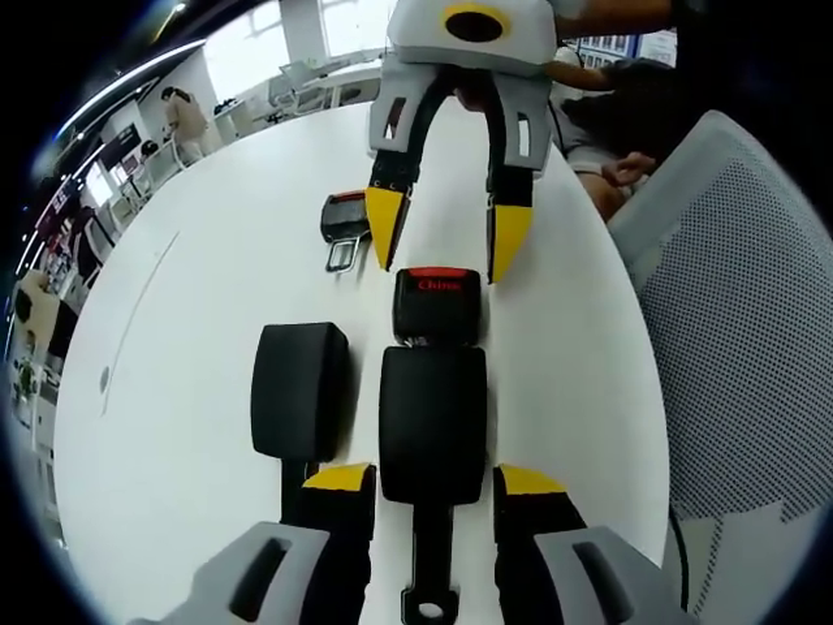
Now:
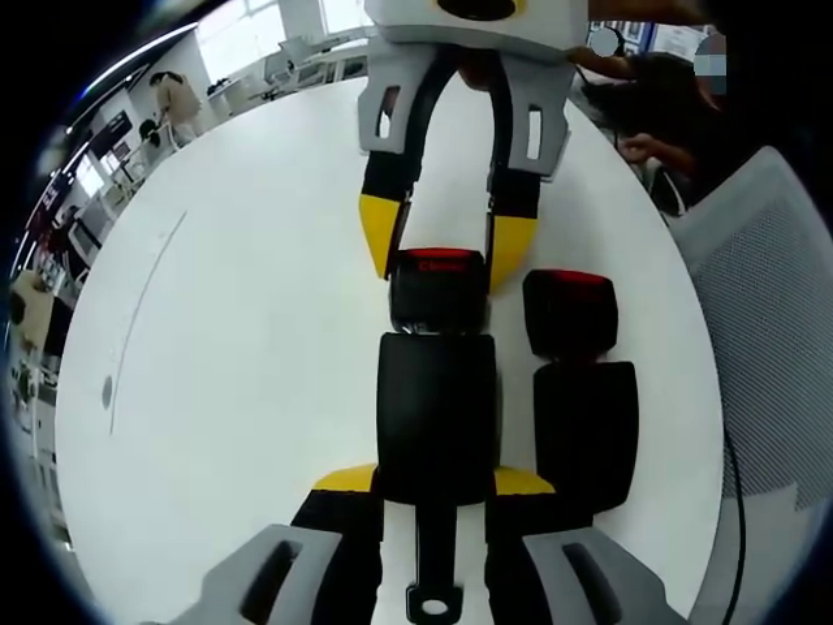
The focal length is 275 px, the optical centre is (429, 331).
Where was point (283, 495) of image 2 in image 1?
[208, 451]
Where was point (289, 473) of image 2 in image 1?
[214, 434]
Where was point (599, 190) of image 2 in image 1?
hidden
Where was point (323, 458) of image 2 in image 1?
[235, 423]
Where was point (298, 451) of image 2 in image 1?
[221, 416]
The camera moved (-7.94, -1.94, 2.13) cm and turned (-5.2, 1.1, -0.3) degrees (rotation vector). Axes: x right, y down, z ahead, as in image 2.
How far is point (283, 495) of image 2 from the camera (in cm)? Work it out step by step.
Match in image 1: (208, 451)
Lens distortion: too large to triangulate
Depth by eye: about 11.9 cm
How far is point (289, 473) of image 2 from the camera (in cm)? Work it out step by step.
Match in image 1: (214, 434)
Lens distortion: too large to triangulate
Depth by eye: about 12.4 cm
